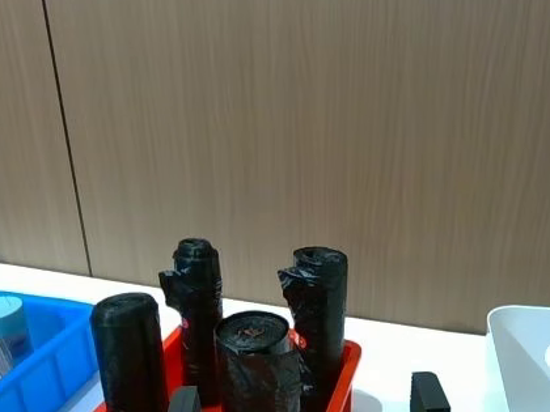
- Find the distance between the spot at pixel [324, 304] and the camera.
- 40.8 centimetres
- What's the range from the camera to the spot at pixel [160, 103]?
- 64.7 centimetres
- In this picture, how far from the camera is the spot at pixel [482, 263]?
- 57.0 centimetres
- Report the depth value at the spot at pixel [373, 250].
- 61.0 centimetres
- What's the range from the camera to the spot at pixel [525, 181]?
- 52.8 centimetres
